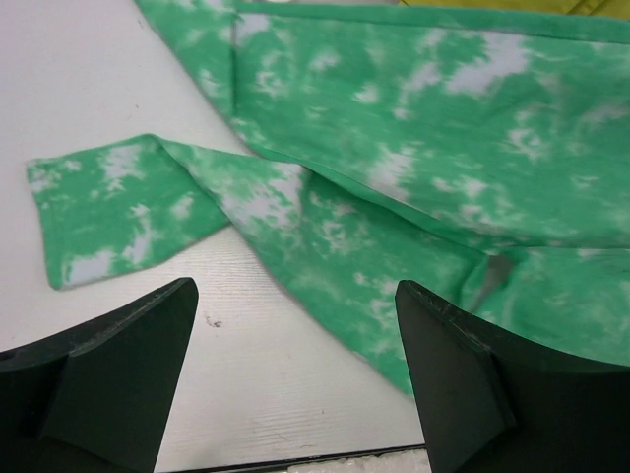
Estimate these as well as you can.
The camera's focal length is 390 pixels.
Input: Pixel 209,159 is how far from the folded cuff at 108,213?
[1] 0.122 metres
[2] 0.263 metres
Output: 1
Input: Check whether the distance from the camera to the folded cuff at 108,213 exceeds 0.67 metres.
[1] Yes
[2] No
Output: 2
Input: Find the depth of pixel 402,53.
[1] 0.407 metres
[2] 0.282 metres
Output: 1
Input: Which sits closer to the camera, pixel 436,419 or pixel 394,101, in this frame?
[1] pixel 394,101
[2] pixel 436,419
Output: 2
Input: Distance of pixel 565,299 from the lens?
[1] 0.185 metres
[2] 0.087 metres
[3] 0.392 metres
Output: 3
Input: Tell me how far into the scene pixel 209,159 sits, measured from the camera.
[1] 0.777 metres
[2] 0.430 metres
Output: 2
